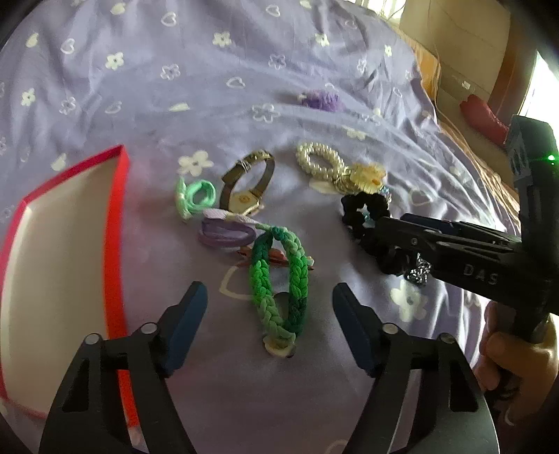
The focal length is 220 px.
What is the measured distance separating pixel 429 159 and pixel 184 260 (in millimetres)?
431

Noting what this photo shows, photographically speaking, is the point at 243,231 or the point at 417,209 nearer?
the point at 243,231

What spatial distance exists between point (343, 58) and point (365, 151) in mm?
366

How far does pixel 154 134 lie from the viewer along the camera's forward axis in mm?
252

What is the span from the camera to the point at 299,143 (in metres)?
0.266

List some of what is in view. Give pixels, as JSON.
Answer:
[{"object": "green braided bracelet", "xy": [280, 279]}]

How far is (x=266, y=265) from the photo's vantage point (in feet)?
0.470

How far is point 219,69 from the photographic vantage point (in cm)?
36.2

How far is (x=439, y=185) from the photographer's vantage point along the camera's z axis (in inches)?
10.65

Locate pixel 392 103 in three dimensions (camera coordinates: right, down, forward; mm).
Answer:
(356, -367, 472)

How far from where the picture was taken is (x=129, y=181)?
20.6 centimetres

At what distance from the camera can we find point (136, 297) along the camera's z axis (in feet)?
0.439

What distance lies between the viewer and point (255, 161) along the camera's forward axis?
0.541 ft

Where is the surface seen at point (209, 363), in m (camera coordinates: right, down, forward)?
(-0.037, 0.083, 0.112)

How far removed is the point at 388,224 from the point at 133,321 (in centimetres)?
20.4

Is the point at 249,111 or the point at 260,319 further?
the point at 249,111

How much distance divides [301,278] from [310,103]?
0.331 metres

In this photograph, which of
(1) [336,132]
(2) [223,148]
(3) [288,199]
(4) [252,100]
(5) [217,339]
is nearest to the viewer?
(5) [217,339]
